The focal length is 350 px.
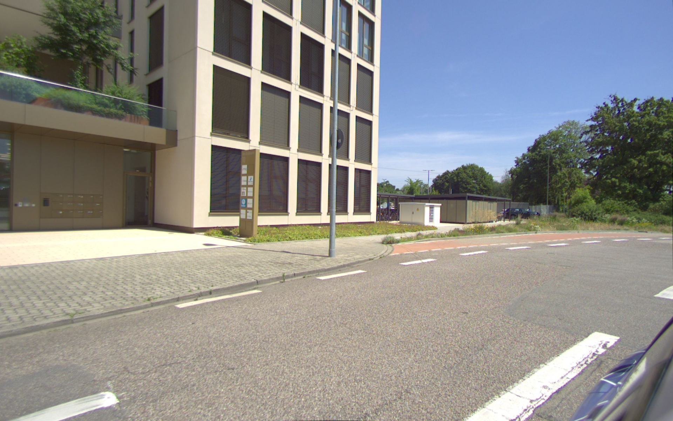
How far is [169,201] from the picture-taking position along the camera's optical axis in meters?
16.7

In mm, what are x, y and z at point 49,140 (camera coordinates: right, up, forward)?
(-11855, 2668, 14585)

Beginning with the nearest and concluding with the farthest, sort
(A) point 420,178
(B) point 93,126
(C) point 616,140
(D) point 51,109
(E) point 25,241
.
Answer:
(E) point 25,241 → (D) point 51,109 → (B) point 93,126 → (C) point 616,140 → (A) point 420,178

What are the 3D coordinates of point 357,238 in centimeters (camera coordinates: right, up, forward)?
(116, -142, 1626)

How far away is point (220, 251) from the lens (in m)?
10.4

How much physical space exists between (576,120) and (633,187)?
34.2m

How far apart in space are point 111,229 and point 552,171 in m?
64.3

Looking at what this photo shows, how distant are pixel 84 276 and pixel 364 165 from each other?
64.9ft

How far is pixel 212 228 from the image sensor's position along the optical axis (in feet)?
48.8

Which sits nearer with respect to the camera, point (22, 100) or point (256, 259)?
point (256, 259)

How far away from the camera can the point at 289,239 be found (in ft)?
45.3

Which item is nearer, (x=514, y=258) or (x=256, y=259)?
(x=256, y=259)

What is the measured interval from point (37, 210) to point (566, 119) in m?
76.0

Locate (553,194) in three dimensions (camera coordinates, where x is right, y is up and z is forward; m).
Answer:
(39.27, 1.98, 61.73)

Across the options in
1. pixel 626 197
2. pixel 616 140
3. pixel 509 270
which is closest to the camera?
pixel 509 270

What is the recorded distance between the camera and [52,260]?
322 inches

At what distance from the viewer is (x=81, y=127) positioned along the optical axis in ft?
44.1

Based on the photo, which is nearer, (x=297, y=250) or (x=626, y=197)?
(x=297, y=250)

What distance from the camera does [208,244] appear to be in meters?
11.8

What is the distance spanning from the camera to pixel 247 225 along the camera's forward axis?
14.3 m

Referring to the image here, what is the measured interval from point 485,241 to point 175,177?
14394 mm

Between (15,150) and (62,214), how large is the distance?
2910mm

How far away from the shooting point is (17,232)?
506 inches
